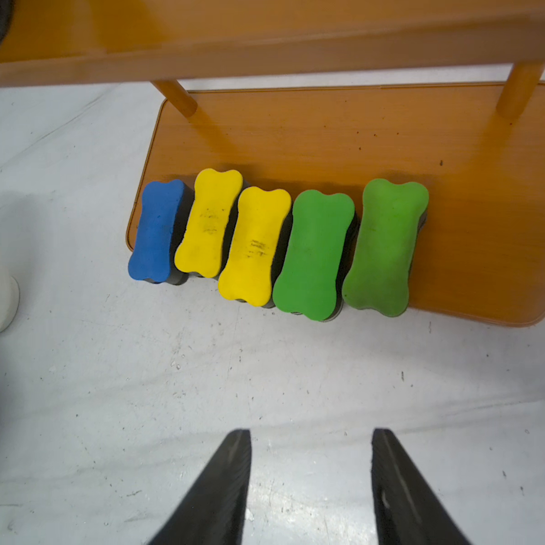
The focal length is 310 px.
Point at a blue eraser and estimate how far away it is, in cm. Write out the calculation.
Position in the image: (168, 199)
Edge pixels: (156, 283), (164, 182)
Size in pixels = √((164 - 156)² + (283 - 182)²) = 101 px
Real size ≈ 7.0 cm
Distance = focal length · real size / size in pixels = 310 · 7.0 / 101 = 21.5 cm
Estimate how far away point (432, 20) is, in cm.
6.1
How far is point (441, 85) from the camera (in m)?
0.201
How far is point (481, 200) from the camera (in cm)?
18.1
